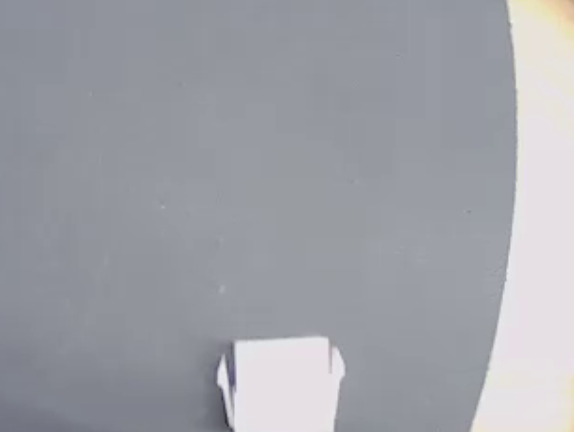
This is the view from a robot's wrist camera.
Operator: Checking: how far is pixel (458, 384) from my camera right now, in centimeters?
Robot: 14 cm
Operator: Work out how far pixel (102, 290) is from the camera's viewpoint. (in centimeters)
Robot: 13 cm
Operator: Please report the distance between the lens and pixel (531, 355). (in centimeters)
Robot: 14 cm
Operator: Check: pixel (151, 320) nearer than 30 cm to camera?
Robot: yes
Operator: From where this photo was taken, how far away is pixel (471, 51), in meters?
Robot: 0.16 m
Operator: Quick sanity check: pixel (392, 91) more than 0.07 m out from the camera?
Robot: yes
